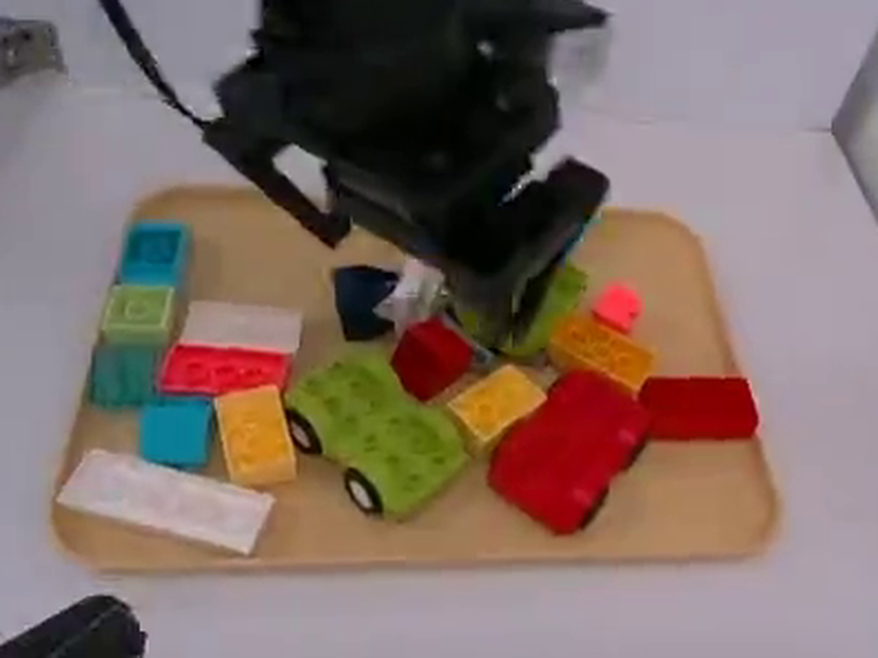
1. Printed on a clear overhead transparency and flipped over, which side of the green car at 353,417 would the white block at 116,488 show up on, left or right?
right
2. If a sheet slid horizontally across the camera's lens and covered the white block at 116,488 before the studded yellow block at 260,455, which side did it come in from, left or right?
left
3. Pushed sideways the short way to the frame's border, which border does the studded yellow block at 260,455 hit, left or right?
left
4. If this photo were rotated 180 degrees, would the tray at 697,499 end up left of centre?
yes
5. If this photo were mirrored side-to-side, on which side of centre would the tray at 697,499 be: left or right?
left
